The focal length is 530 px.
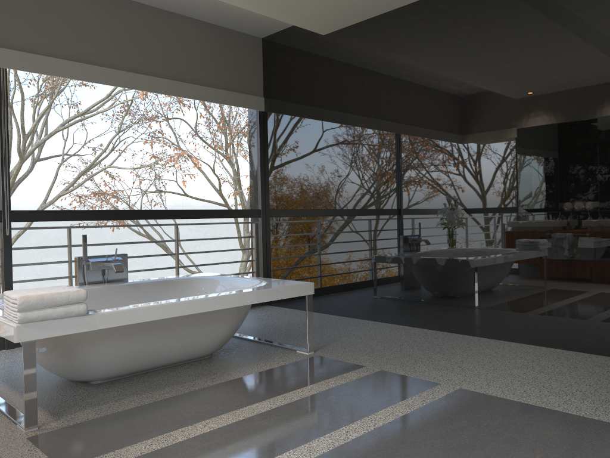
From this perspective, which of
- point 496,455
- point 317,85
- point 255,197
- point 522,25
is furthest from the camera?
point 255,197

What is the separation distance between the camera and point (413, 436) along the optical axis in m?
2.29

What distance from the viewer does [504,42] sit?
155 inches

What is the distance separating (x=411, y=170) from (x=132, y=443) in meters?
3.15

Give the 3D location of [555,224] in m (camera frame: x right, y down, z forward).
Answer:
(1.76, 0.01, 3.72)

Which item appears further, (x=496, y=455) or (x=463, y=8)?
(x=463, y=8)

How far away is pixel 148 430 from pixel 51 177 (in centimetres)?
424

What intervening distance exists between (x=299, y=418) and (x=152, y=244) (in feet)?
14.6

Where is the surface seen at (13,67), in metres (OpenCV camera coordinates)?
(-2.28, -1.22, 4.13)

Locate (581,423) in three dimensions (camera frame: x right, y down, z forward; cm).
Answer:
(126, 90, 240)

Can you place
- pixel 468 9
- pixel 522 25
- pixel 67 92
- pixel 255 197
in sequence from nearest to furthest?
pixel 522 25, pixel 468 9, pixel 67 92, pixel 255 197

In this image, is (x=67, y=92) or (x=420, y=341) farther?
(x=67, y=92)

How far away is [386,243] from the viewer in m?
4.76

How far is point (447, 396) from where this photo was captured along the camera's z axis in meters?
2.80

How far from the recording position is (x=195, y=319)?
3.35 metres

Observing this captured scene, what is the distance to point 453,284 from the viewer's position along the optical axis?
4.29m

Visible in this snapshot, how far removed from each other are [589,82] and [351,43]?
2209 millimetres

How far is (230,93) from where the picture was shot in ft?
18.3

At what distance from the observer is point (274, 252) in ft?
19.2

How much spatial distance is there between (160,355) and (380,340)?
1699mm

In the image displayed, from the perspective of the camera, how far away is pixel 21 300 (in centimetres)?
242

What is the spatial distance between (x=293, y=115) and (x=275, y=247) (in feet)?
4.71

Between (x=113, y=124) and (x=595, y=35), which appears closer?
(x=595, y=35)
